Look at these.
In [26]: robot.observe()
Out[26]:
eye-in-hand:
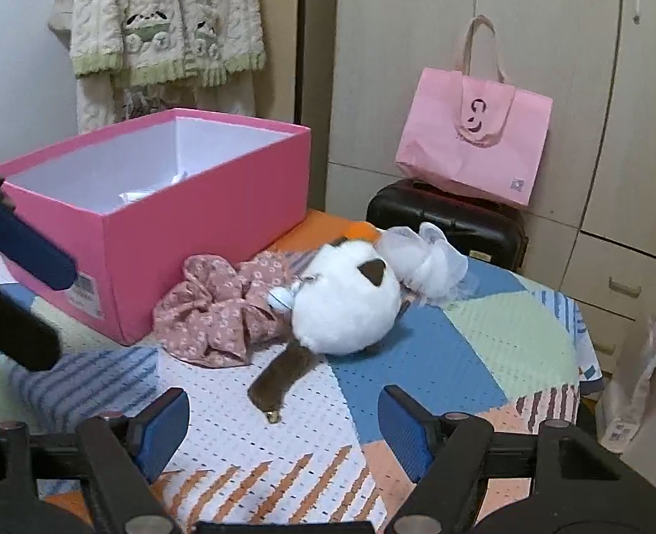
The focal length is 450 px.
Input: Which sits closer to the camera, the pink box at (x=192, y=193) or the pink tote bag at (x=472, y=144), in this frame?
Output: pink box
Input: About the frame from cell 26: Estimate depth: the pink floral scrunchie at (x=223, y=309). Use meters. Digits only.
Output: 0.309
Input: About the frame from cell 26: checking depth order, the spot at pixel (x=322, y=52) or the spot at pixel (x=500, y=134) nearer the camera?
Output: spot at pixel (x=500, y=134)
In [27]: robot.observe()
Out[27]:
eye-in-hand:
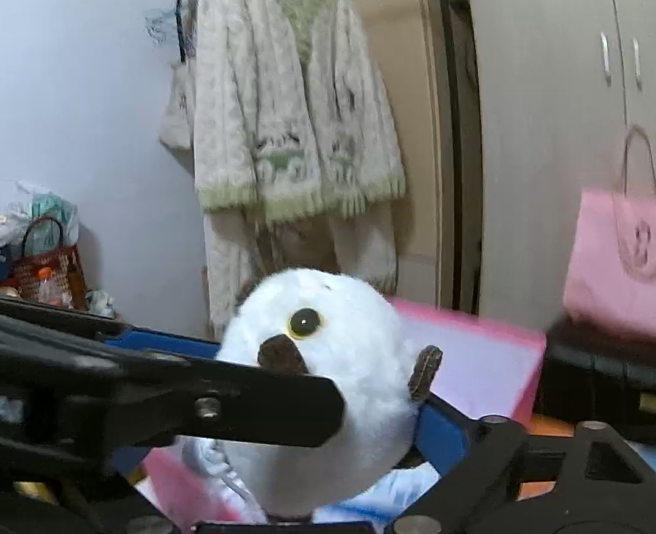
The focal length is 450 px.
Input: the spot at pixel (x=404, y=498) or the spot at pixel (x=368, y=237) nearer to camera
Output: spot at pixel (x=404, y=498)
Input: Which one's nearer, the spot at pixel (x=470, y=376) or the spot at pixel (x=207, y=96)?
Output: spot at pixel (x=470, y=376)
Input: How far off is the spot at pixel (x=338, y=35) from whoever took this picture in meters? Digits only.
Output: 1.073
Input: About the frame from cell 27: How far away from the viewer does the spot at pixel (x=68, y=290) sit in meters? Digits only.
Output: 1.091
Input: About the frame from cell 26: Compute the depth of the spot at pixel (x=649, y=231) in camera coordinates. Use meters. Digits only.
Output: 0.930
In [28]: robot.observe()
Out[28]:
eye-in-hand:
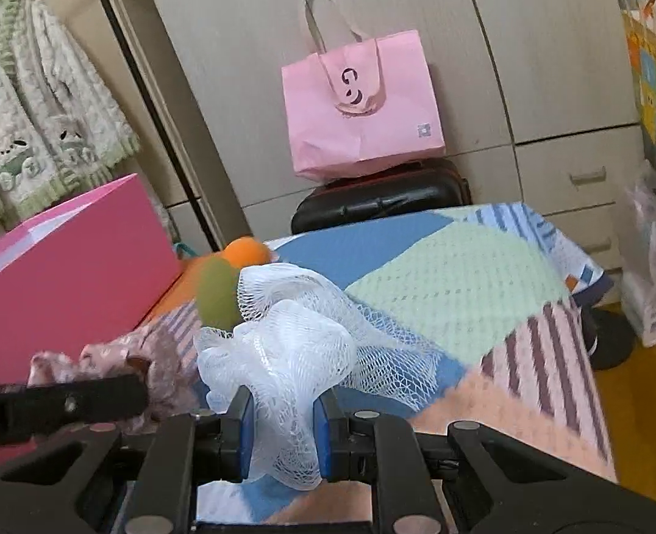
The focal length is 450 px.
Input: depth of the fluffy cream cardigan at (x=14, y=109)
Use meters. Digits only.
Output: 0.883
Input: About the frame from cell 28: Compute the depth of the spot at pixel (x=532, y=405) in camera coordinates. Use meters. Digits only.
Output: 0.173
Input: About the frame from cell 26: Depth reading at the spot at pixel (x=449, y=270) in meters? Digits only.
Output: 0.400
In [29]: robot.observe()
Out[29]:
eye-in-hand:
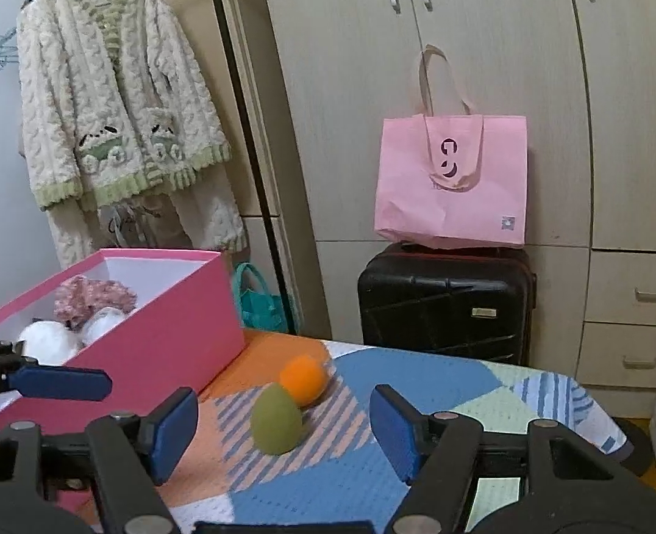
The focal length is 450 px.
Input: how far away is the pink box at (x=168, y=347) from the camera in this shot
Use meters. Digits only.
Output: 0.369
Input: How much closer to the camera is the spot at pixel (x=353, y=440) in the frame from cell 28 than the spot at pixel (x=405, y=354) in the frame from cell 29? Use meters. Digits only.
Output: 0.326
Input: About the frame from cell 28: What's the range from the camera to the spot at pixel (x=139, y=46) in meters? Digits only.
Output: 1.114
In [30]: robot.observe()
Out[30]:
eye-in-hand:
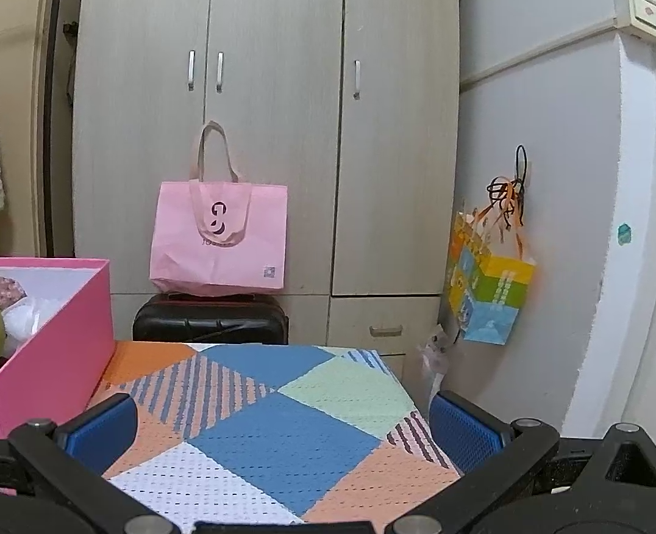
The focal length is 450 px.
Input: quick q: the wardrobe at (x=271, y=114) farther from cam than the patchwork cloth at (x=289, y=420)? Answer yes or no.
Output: Yes
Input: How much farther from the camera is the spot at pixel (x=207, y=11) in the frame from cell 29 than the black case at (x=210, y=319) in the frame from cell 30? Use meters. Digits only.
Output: 0.173
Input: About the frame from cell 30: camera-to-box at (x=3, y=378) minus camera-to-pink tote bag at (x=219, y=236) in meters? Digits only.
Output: -0.834
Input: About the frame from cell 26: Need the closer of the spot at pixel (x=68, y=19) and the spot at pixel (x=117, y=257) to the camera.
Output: spot at pixel (x=117, y=257)
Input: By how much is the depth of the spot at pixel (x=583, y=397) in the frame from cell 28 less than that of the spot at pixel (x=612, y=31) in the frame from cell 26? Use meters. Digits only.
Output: 0.615
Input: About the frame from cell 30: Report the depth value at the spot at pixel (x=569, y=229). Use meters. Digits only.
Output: 0.765
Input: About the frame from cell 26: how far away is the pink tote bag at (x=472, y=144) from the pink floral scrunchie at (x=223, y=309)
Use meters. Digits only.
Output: 0.798
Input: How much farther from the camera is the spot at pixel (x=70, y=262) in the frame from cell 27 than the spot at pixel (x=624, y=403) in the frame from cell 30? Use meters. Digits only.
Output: 0.451
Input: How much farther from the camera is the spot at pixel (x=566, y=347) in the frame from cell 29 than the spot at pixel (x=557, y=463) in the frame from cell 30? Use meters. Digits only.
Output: 0.946
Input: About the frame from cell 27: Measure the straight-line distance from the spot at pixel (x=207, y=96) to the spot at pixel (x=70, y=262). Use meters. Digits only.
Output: 0.652
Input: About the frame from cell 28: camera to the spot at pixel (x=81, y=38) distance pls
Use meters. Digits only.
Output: 1.105
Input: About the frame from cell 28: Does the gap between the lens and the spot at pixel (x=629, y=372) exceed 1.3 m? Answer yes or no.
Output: No
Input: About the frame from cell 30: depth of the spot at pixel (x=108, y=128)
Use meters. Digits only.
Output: 1.029
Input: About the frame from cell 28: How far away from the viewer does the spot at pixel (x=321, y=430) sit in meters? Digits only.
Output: 0.111
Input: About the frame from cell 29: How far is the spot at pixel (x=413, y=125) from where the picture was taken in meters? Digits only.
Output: 0.918
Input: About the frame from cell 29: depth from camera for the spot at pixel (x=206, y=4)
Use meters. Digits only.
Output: 1.149
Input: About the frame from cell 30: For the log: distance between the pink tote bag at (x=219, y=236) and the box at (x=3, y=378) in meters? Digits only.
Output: 0.847
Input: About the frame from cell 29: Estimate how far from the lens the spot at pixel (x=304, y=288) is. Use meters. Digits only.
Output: 1.466
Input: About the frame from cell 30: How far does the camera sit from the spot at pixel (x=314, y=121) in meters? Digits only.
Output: 1.141
